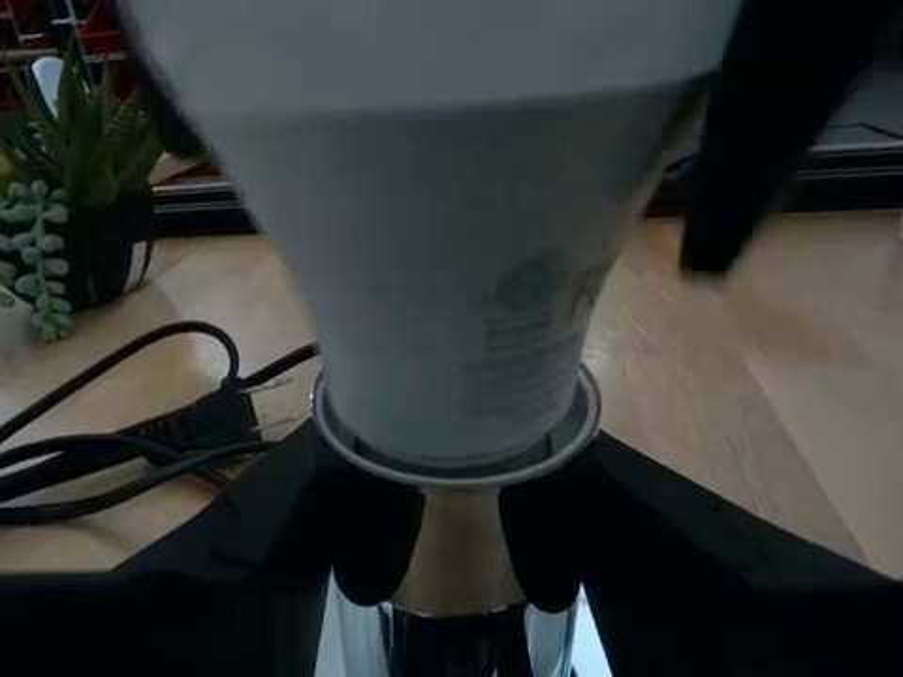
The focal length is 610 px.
To bring the jaws onto the shiny socket stem located at column 452, row 600 vertically in the wrist view, the gripper should travel 8 millimeters down.
The estimated depth of the shiny socket stem located at column 452, row 600 from the camera is 86 millimeters.
